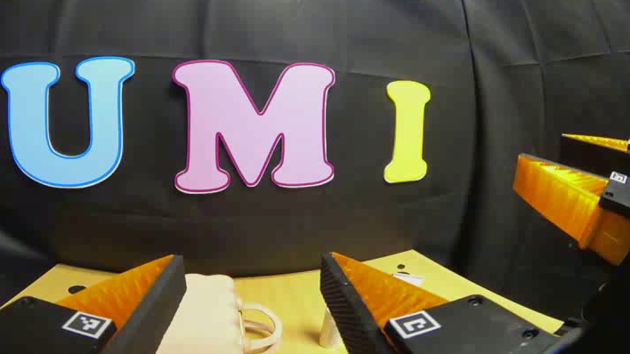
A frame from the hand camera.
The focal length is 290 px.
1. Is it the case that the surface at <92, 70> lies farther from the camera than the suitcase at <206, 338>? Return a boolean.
true
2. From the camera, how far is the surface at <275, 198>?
64.7 centimetres
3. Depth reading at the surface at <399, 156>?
75.0 centimetres
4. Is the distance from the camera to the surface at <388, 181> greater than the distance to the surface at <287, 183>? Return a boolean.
true
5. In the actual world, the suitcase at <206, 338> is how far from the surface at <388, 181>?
59.7 centimetres
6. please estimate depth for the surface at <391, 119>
72.0 centimetres
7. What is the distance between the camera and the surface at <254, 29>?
54.5 centimetres
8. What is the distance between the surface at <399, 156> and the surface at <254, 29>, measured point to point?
50.9 centimetres
